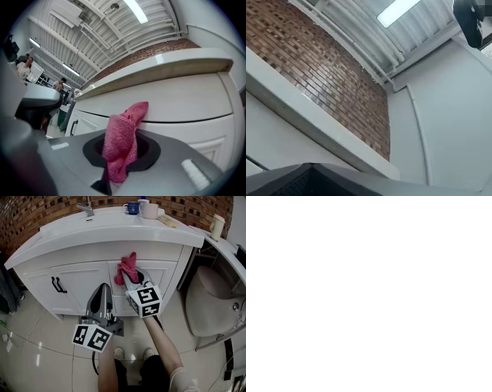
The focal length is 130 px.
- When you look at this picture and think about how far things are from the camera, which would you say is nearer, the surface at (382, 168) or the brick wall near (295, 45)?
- The surface at (382, 168).
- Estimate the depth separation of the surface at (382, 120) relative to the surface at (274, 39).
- 888 mm.
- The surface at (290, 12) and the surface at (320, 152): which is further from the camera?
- The surface at (290, 12).
